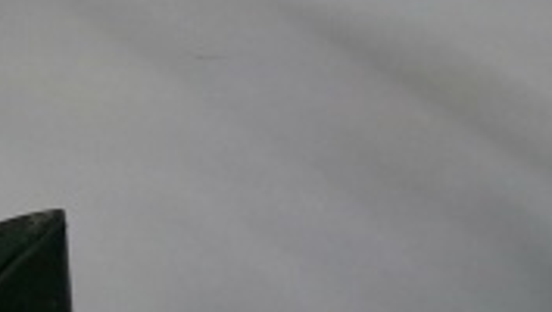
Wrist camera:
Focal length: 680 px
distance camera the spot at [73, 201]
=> Approximately 19.1 centimetres.
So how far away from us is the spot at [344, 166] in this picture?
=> Approximately 18.7 centimetres.
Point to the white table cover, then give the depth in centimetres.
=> [378, 98], 19.9 centimetres
